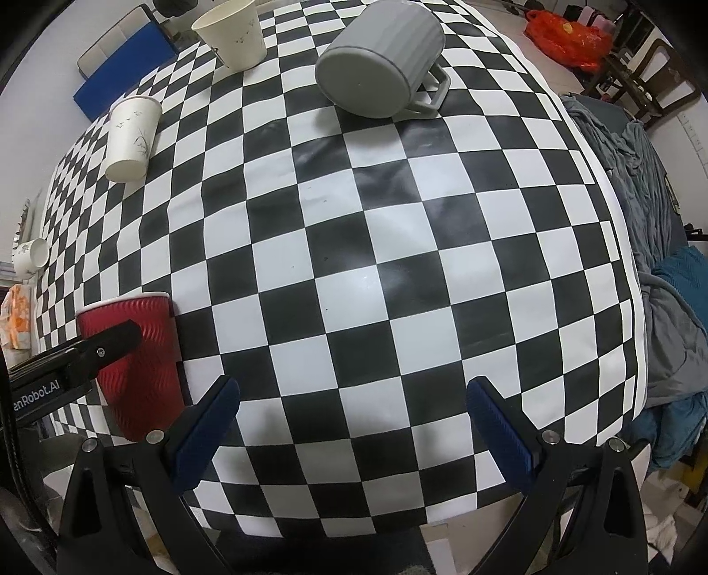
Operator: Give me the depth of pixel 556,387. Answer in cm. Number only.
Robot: 16.7
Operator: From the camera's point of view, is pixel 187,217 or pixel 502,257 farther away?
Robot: pixel 187,217
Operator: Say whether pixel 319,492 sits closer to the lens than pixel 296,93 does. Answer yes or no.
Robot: Yes.
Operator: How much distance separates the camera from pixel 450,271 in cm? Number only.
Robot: 18.3
